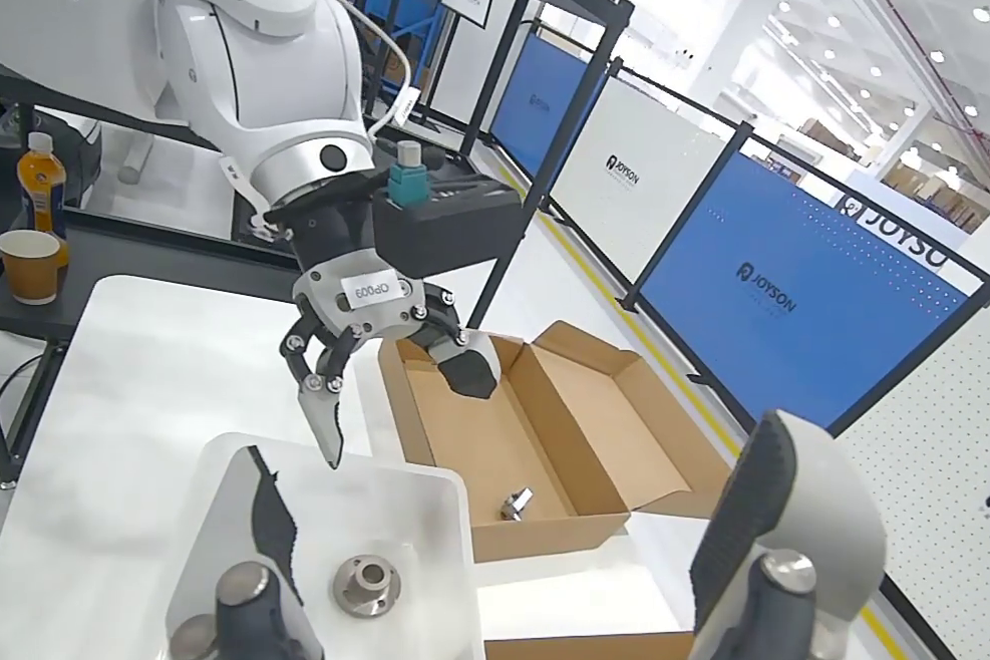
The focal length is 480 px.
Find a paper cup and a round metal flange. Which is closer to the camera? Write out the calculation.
Paper cup: pixel (31, 252), depth ≈ 68.8 cm
Round metal flange: pixel (365, 586), depth ≈ 38.1 cm
Comparison: 38.1 < 68.8
Answer: round metal flange
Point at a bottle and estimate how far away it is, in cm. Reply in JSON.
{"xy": [40, 171], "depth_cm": 70.2}
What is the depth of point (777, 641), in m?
0.068
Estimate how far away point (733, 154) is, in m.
2.184
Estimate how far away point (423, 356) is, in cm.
62.6
